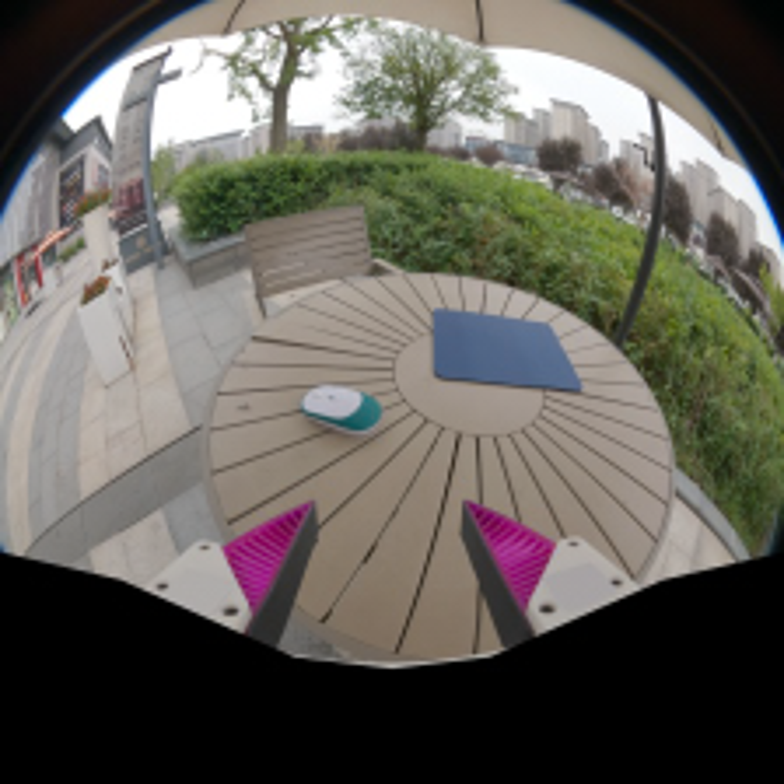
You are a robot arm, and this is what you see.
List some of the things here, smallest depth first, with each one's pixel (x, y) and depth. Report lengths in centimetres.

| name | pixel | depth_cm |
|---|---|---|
| white and teal mouse | [348, 411] | 35.7 |
| blue mouse pad | [467, 348] | 50.0 |
| wooden bench | [316, 246] | 100.4 |

